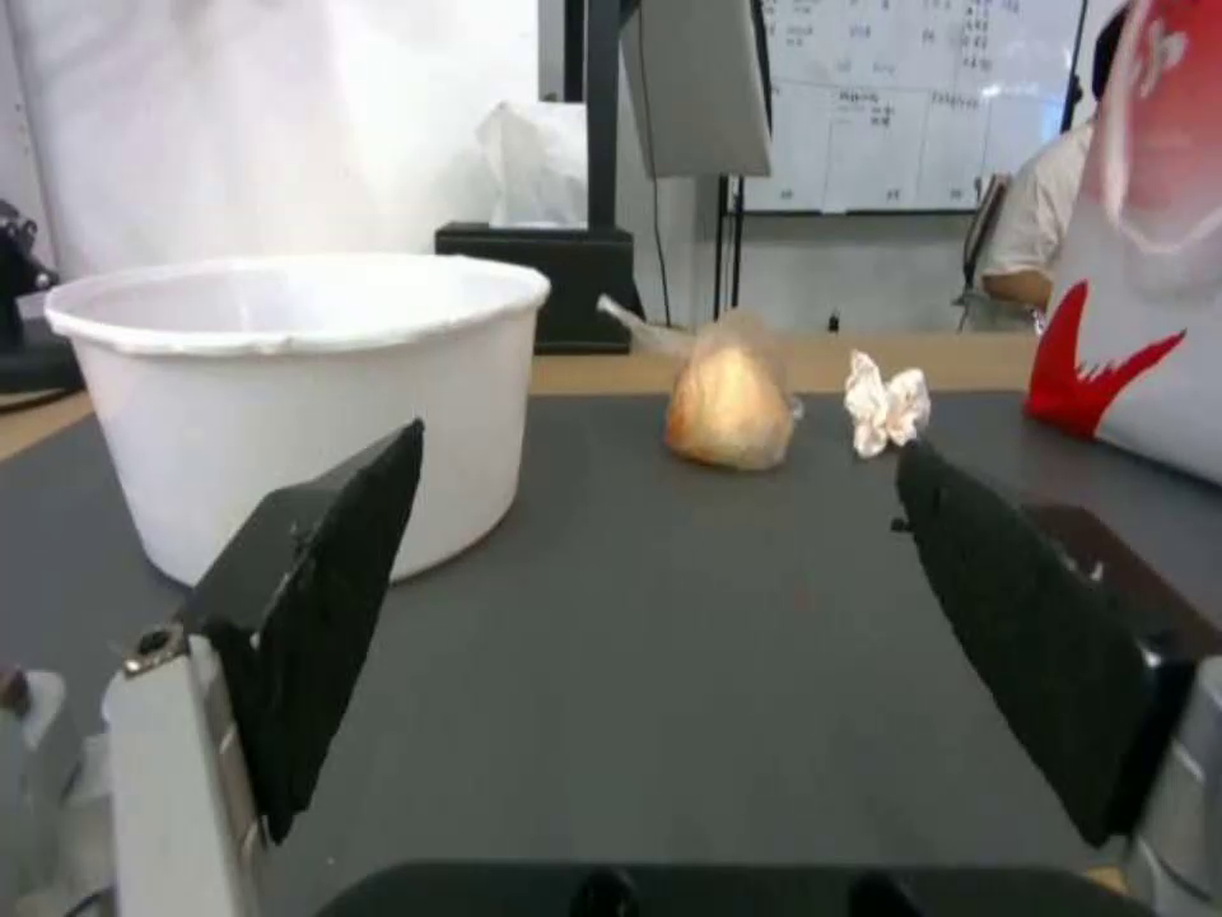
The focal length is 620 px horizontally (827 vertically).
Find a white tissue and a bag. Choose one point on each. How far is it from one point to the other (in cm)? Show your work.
White tissue: at (889, 412), depth ≈ 42.3 cm
Bag: at (1127, 377), depth ≈ 40.3 cm
Difference across the image ≈ 15.0 cm
Depth difference = 42.3 - 40.3 = 2.0 cm
Straight-line distance = √(difference across the image² + depth difference²) = √(15.0² + 2.0²) = 15.1 cm
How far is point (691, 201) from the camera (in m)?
2.94
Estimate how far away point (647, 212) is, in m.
2.86
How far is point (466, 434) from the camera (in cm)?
26.7
